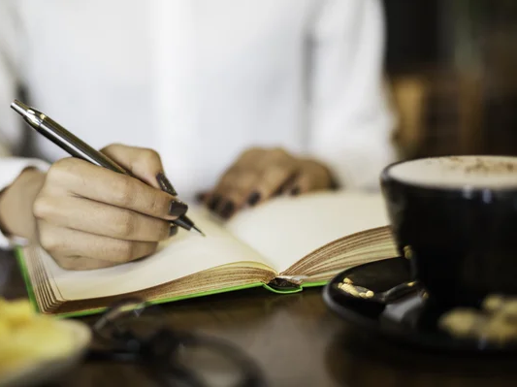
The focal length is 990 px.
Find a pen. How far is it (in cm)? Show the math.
Position in the image: (77, 146)
Edge pixels: (13, 102), (203, 234)
Apparent size = √((203 − 13)² + (234 − 102)²) = 231 px
True size ≈ 13.0 cm
Depth = focal length × true size / apparent size = 990 × 13.0 / 231 = 55.7 cm
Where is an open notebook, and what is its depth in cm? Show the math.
Position in the image: (227, 255)
Edge pixels: (29, 293), (387, 223)
Apparent size = √((387 − 29)² + (293 − 223)²) = 365 px
True size ≈ 20.7 cm
Depth = focal length × true size / apparent size = 990 × 20.7 / 365 = 56.1 cm
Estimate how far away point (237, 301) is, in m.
0.53
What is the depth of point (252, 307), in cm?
51.4
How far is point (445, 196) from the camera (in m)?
0.44
